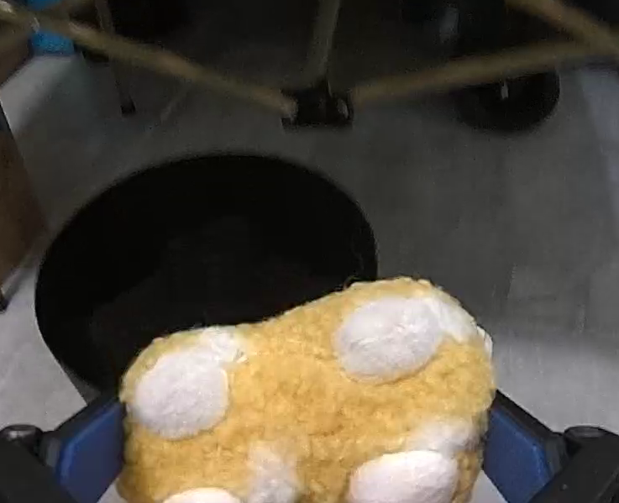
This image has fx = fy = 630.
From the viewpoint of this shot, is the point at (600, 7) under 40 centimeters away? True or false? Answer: False
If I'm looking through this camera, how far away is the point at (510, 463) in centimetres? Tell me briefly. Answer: The camera is 11.3 centimeters from the point at (510, 463).
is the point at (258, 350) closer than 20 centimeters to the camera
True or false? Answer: True
